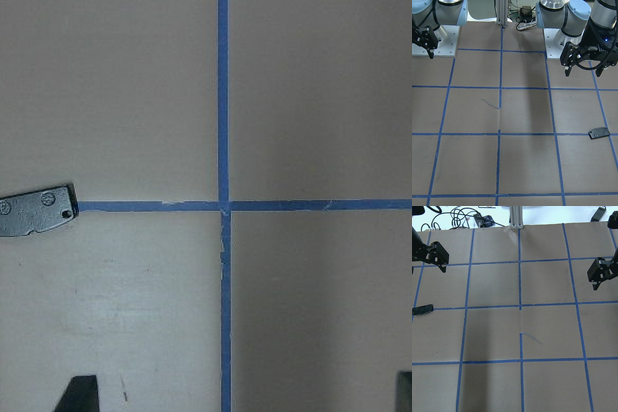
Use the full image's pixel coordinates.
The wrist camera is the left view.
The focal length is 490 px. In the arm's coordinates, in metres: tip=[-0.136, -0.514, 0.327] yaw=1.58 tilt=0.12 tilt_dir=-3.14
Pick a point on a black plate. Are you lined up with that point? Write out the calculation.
Black plate: pixel (30, 212)
Going straight down, the gripper lands at: (221, 268)
Offset right in the image ≈ -0.188 m
Offset up in the image ≈ 0.061 m
Image right, in the arm's axes = (cos(yaw), sin(yaw)) = (cos(1.58), sin(1.58)) = (-0.009, 1.000)
Image up, in the arm's axes = (-sin(yaw), cos(yaw)) = (-1.000, -0.009)
Move = offset right × image right + offset up × image up = -0.188 × (-0.009, 1.000) + 0.061 × (-1.000, -0.009) = (-0.059, -0.189) m
Goal = tip + move = (-0.136, -0.514) + (-0.059, -0.189) = (-0.195, -0.703) m
Distance to move = √((-0.059)² + (-0.189)²) = 0.198 m
Lined up (within 0.02 m)? 0.198 ≥ 0.02, so no
